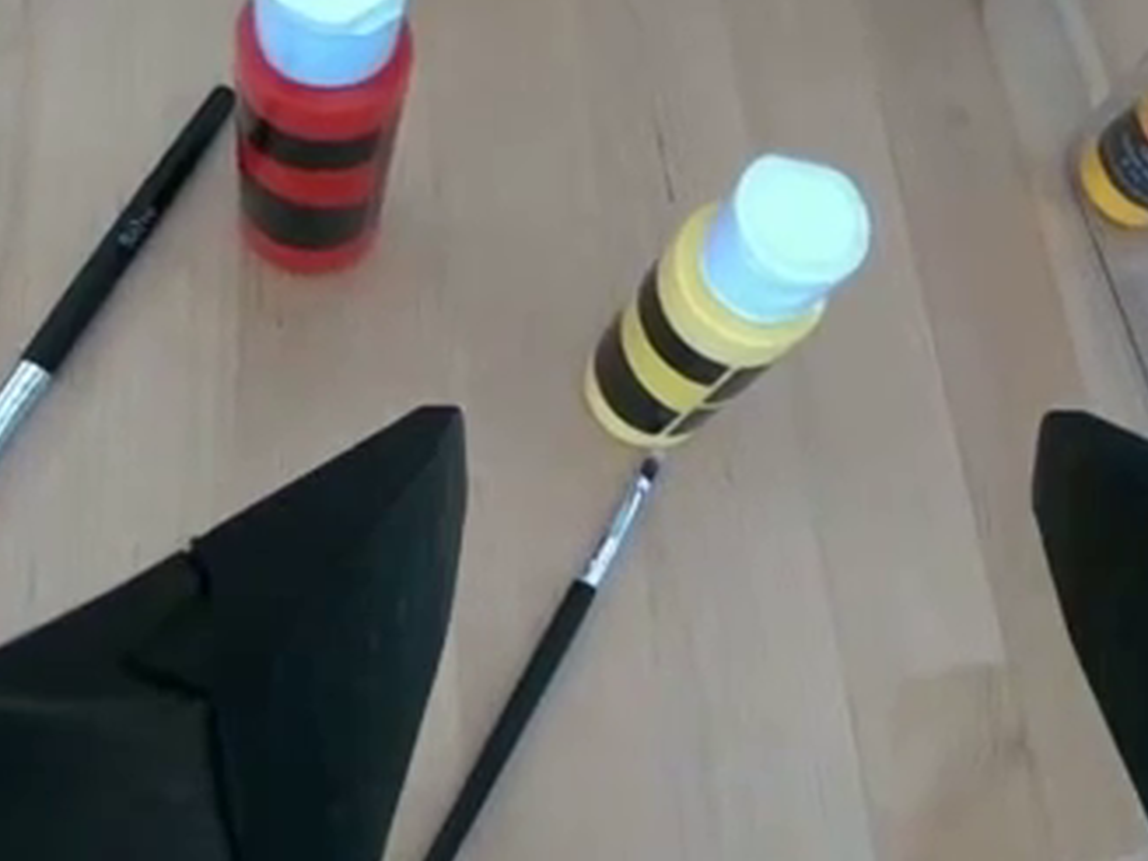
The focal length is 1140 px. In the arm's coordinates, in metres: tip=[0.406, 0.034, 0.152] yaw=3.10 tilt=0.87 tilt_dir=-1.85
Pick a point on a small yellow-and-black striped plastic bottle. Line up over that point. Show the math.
Small yellow-and-black striped plastic bottle: pixel (708, 309)
Spot straight below the gripper: (497, 678)
Error right in the image ≈ 0.025 m
Error up in the image ≈ 0.061 m
Image right, in the arm's axes = (cos(yaw), sin(yaw)) = (cos(3.10), sin(3.10)) = (-0.999, 0.042)
Image up, in the arm's axes = (-sin(yaw), cos(yaw)) = (-0.042, -0.999)
Move = error right · image right + error up · image up = 0.025 · (-0.999, 0.042) + 0.061 · (-0.042, -0.999) = (-0.028, -0.060) m
New position = tip + move = (0.406, 0.034) + (-0.028, -0.060) = (0.378, -0.026) m
Distance to move = √((-0.028)² + (-0.060)²) = 0.066 m
Lined up before the move (within 0.02 m)? 0.066 ≥ 0.02, so no
